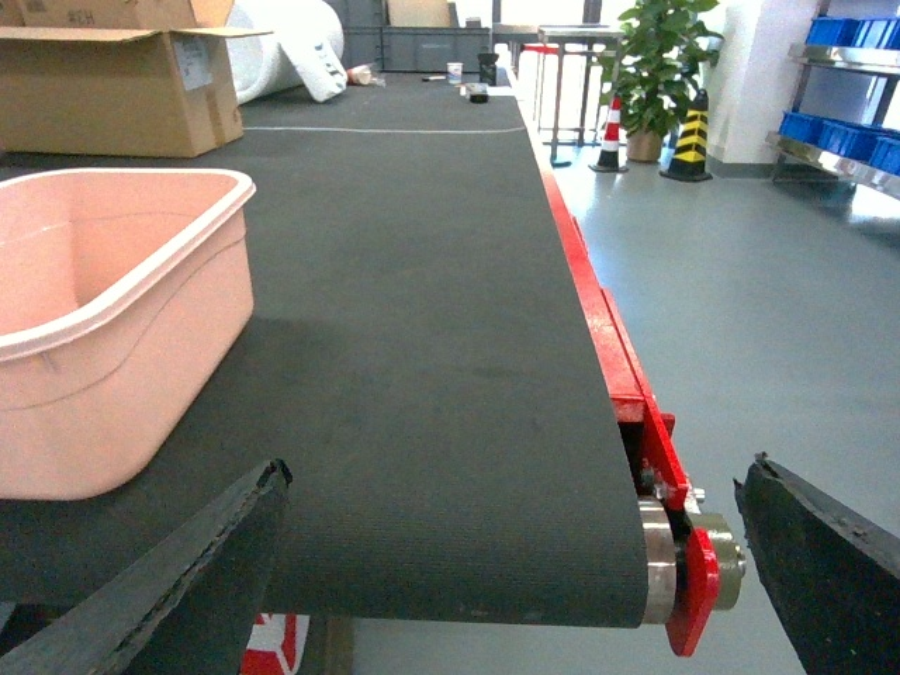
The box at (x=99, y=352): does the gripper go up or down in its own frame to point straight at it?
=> down
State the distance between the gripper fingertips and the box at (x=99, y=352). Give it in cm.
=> 32.0 cm
